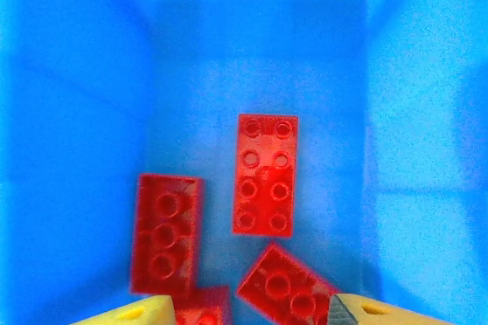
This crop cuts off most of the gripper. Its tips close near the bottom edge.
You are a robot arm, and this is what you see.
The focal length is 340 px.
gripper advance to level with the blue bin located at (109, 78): 95 millimeters
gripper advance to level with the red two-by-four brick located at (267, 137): 106 millimeters
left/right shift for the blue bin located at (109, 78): left by 65 millimeters
